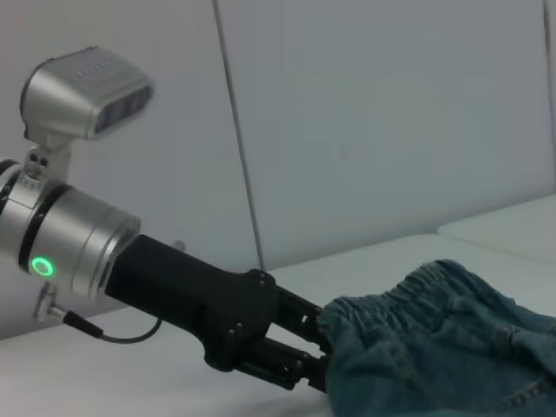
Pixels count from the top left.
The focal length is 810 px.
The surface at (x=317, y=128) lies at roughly 86 cm from the camera.
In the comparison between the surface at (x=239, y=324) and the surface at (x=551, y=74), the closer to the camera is the surface at (x=239, y=324).
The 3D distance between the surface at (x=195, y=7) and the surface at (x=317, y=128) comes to 18 cm.
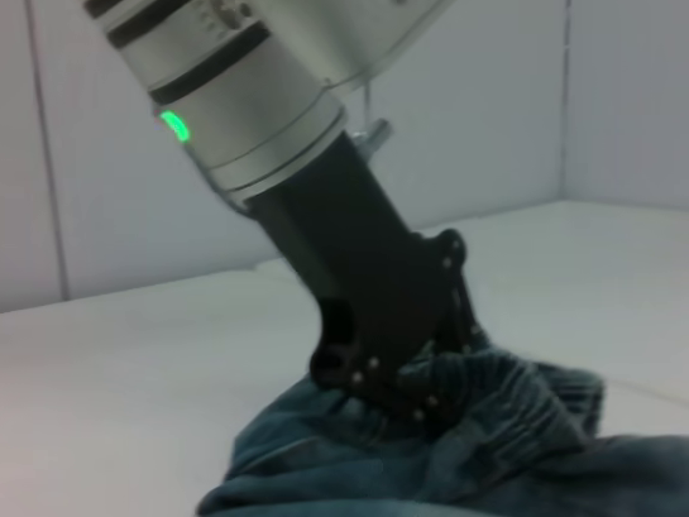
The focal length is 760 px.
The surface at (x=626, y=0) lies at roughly 108 cm from the camera.
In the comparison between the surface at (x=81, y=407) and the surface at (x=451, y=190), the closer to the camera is the surface at (x=81, y=407).
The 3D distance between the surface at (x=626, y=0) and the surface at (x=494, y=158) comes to 28 cm.
